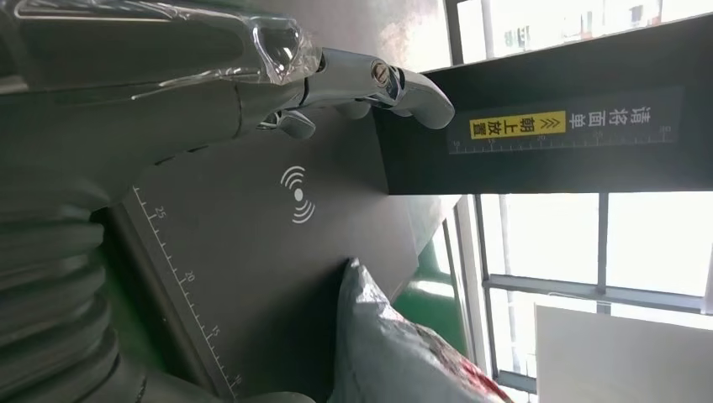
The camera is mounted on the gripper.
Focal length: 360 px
sensor-to-point (115, 312) distance (m)	0.21
point (437, 134) observed depth (m)	0.37
viewer distance to point (318, 379) (m)	0.32
